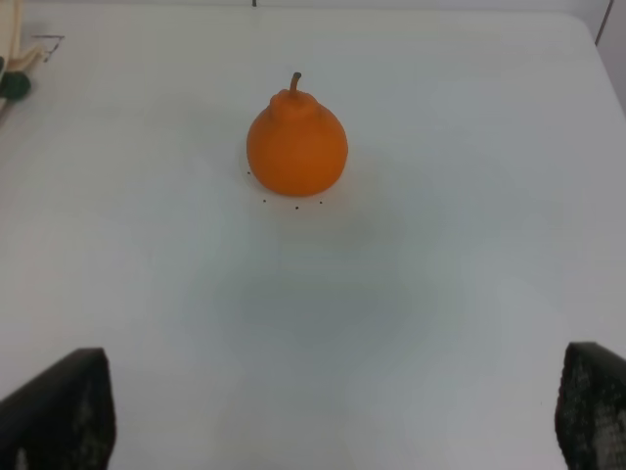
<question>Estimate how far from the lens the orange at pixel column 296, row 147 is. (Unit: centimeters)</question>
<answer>47.0 cm</answer>
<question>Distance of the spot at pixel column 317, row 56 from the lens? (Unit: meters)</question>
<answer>0.652 m</answer>
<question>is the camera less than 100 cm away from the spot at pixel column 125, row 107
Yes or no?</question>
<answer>yes</answer>
